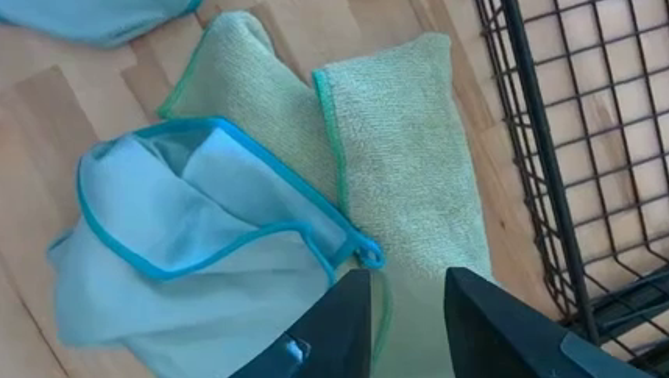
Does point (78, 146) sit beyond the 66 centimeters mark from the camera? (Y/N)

N

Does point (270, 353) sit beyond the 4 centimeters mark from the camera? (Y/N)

Y

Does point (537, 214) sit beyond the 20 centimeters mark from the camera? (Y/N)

Y

